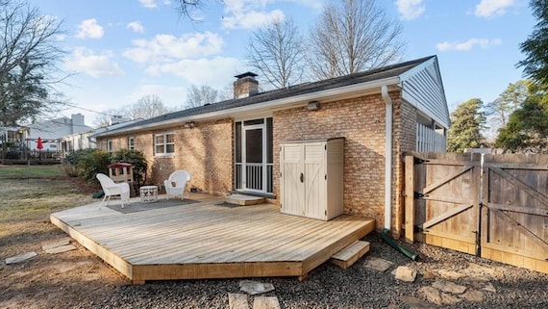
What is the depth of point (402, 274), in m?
4.102
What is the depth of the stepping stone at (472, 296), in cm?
356.1
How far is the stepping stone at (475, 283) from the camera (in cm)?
393.0
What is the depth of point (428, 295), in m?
3.586
